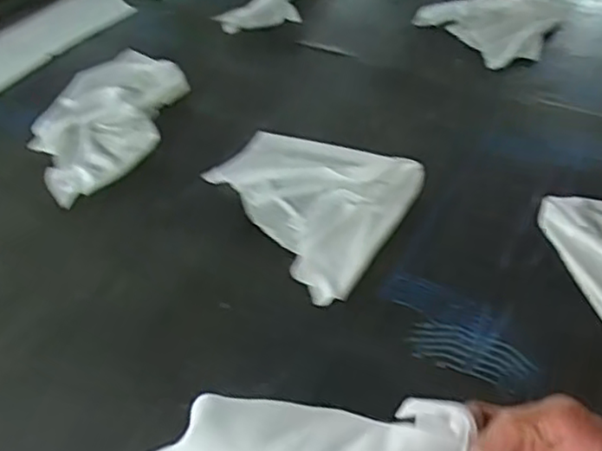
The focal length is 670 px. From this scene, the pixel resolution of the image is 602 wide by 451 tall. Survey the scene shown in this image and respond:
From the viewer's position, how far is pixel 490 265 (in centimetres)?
71.2

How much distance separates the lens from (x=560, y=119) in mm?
888

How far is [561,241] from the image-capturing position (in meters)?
0.70

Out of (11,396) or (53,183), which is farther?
(53,183)

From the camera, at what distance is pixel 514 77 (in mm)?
975

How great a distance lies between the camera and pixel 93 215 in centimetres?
78.4

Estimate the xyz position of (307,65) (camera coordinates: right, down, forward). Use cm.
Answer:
(1.0, -23.6, 98.5)

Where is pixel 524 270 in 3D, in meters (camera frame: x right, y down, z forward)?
(0.234, 0.047, 0.699)

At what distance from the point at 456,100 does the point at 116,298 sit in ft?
1.71

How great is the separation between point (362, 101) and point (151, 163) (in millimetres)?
288

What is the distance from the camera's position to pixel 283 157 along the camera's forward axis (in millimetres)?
836

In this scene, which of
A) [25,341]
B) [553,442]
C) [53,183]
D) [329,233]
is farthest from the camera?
[53,183]

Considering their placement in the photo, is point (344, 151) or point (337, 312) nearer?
point (337, 312)

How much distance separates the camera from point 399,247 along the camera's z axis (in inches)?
28.92

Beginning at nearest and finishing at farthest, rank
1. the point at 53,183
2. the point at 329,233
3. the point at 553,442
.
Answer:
the point at 553,442
the point at 329,233
the point at 53,183

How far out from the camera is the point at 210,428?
0.44 meters

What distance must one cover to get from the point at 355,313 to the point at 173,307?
182mm

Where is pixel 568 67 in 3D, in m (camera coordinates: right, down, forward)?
(0.395, -0.234, 0.982)

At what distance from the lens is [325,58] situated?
1.00 metres

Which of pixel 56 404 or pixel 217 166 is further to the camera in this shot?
pixel 217 166

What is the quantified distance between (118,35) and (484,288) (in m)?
0.72

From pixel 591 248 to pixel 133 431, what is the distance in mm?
484

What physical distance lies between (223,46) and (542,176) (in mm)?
517
